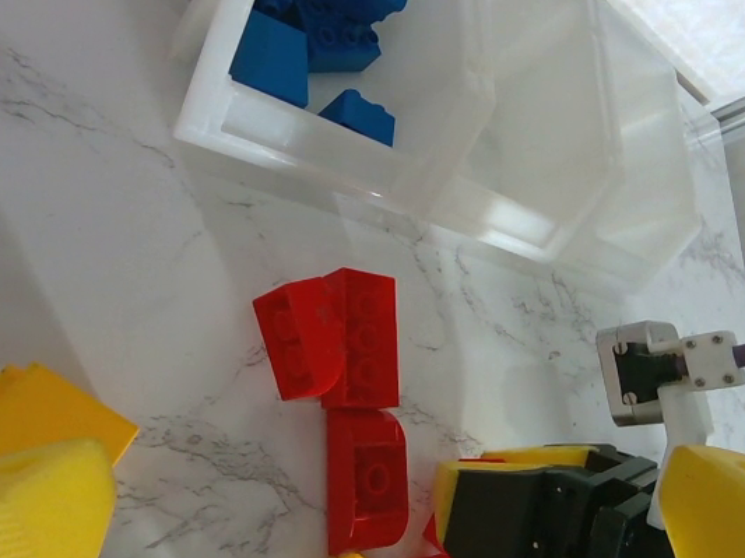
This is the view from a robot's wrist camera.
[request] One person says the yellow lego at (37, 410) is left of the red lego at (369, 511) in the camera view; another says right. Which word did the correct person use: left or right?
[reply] left
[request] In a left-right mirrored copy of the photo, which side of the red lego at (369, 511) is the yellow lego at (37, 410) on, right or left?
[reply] right
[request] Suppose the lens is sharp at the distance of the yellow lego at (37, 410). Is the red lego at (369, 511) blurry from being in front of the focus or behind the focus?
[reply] behind the focus
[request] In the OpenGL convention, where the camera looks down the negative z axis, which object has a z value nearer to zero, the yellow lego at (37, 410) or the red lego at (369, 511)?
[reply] the yellow lego
